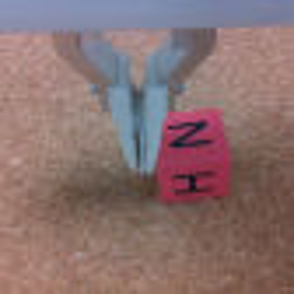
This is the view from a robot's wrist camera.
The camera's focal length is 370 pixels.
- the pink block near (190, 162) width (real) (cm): 3
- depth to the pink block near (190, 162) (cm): 17
